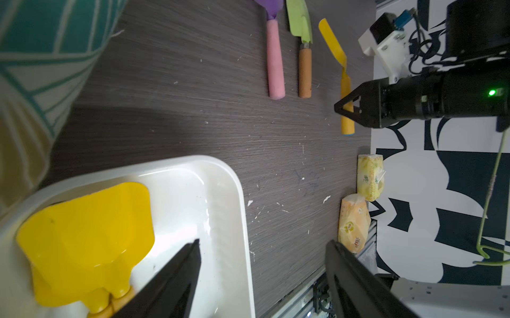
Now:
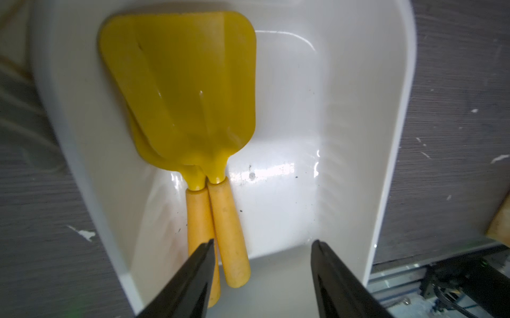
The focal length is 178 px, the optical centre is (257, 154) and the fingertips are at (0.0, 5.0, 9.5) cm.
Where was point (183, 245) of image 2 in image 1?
out of view
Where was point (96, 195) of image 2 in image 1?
out of view
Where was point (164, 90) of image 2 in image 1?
[72, 241]
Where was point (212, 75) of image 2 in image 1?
[116, 219]
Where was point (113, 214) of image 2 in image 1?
out of view
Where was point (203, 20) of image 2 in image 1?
[108, 192]
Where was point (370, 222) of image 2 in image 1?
[245, 280]
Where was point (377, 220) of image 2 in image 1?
[248, 278]
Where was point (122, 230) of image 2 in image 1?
out of view
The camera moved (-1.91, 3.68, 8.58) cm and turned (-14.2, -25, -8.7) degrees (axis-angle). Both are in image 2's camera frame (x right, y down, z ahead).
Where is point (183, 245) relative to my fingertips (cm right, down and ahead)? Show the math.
Same point in image 1: out of view, so can't triangulate
Depth by eye ≈ 16.1 cm
Right of the camera ≈ -6.7 cm
Down from the camera ≈ 7.7 cm
From the fingertips = (right, down, depth) - fingertips = (-6.7, 7.7, 16.1) - (0.0, 5.0, 9.5) = (-6.7, 2.7, 6.6) cm
If I closed now, would that point be between the fingertips? no
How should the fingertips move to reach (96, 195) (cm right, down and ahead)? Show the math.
Same point in image 1: out of view, so can't triangulate
Depth by eye ≈ 7.6 cm
Right of the camera ≈ -6.9 cm
Down from the camera ≈ 1.6 cm
From the fingertips = (right, down, depth) - fingertips = (-6.9, 1.6, 7.6) - (0.0, 5.0, 9.5) = (-6.9, -3.4, -1.9) cm
If I closed now, would that point be between the fingertips? no
